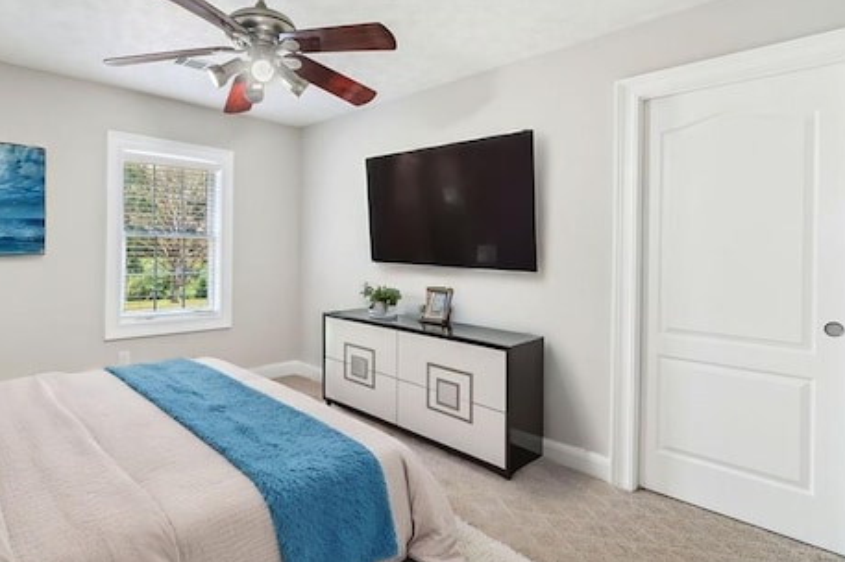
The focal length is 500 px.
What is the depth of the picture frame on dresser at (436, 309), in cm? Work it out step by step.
Edges: (440, 286), (434, 325)
True size: about 29.7 cm
Size in the image = sqrt((440 - 434)^2 + (325 - 286)^2) = 39 px
Distance from the camera = focal length * true size / size in the image = 500 * 29.7 / 39 = 380.8 cm
